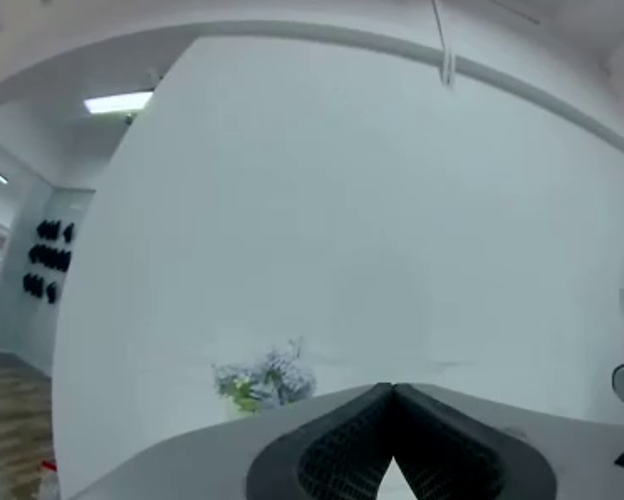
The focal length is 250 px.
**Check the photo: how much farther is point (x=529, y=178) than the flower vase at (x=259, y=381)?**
Around 26.1 centimetres

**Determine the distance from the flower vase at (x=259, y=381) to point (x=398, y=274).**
Around 36.3 centimetres

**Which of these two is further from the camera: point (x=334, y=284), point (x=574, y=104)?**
Point (x=574, y=104)

